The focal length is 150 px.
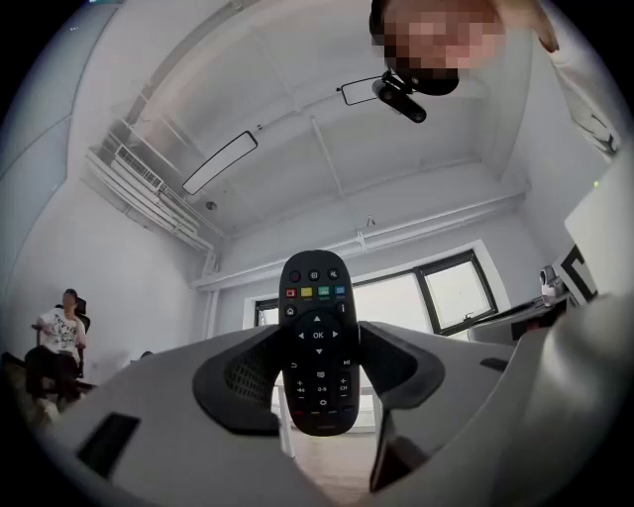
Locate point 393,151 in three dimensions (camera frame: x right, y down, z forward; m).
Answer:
(1.116, -1.514, 1.841)

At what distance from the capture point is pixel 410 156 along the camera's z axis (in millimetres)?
1897

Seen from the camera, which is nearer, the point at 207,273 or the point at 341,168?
the point at 341,168

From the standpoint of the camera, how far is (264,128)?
154.2 centimetres

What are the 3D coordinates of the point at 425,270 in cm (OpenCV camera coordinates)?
(139.8, 24.1, 171.4)

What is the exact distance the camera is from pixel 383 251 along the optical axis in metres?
1.788

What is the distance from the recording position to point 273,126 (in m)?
1.539

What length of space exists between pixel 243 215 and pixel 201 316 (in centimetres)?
213.6

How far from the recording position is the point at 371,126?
1565mm

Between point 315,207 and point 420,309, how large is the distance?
217.4 cm

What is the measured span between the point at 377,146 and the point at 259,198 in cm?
206.6

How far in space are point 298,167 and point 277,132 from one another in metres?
0.584

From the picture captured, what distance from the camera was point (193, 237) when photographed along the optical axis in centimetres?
223.1

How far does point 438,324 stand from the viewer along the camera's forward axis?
138.6 centimetres

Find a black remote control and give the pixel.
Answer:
(317,296)

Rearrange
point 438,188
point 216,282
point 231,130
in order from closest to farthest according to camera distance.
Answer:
point 231,130
point 438,188
point 216,282

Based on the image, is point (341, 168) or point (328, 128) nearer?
point (328, 128)

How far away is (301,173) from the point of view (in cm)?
212.9
